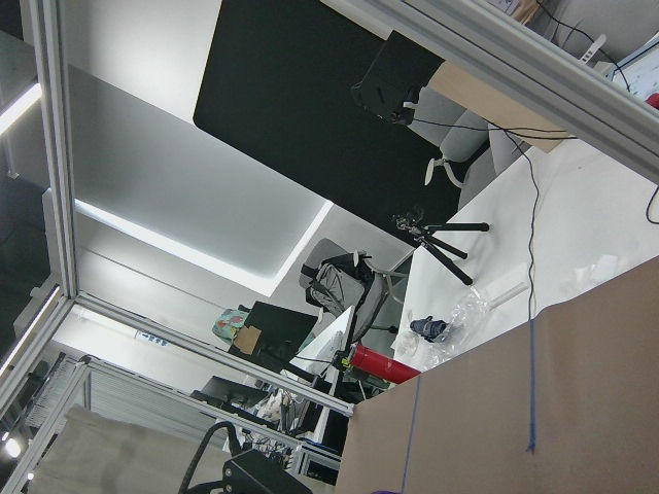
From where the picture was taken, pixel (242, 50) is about 9.1 feet away.
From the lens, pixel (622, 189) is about 3.3 feet away.
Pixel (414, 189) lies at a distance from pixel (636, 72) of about 6.7 feet.
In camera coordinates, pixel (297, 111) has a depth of 9.7 feet.
